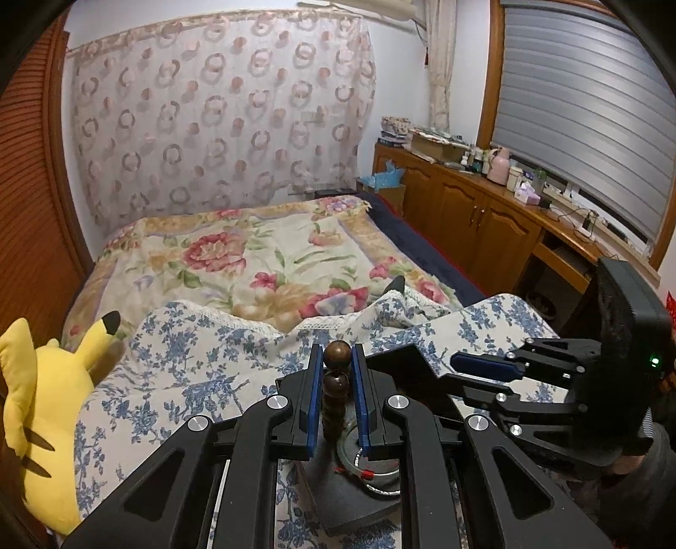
(1) For this photo, is the spot at pixel (362, 172) or the spot at pixel (244, 81) closer to the camera?
Solution: The spot at pixel (244, 81).
(2) quick check: the spot at pixel (427, 168) or the spot at pixel (130, 275) closer to cam?
Solution: The spot at pixel (130, 275).
(3) Using depth, how far is the spot at pixel (527, 167) from the spot at pixel (427, 168)? (Unit: metres) A rough figure will do.
Solution: 0.7 m.
(4) what depth is the spot at pixel (544, 409) at
(Unit: metres) A rough figure will do.
Solution: 0.1 m.
(5) Range to the spot at pixel (527, 167)? (Unit: metres) A rough figure will do.
Solution: 1.2 m.
(6) Quick check: how far is the spot at pixel (244, 81) from the spot at pixel (544, 409)? (Unit: metres) A rough figure will do.
Solution: 2.0 m.
(7) Distance, the spot at pixel (130, 275) to the spot at pixel (265, 374)? (Unit: metres) A rough figure will do.
Solution: 0.8 m.
(8) Are the camera and the spot at pixel (265, 374) separated by more than 0.4 m? Yes or no?
Solution: No.
